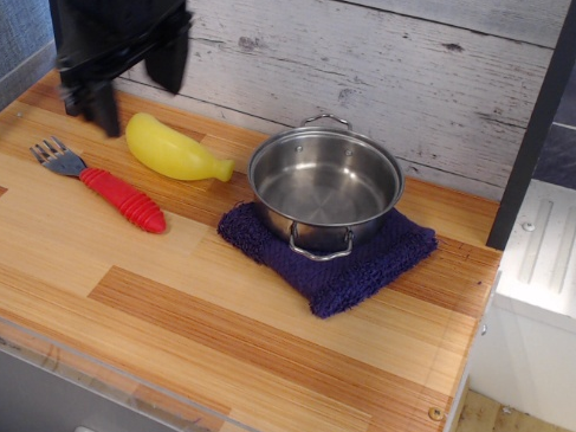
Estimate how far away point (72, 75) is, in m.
0.39
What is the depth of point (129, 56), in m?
0.42
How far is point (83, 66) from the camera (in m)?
0.39
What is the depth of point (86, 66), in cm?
39.7
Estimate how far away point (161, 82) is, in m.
0.47
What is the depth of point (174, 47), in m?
0.43
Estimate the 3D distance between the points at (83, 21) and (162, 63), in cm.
6.5
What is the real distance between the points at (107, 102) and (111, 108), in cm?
0.8
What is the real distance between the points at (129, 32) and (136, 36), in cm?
0.6
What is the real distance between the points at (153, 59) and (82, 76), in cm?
7.5
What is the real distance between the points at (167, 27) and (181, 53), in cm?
1.8
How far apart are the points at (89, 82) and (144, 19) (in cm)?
4.6
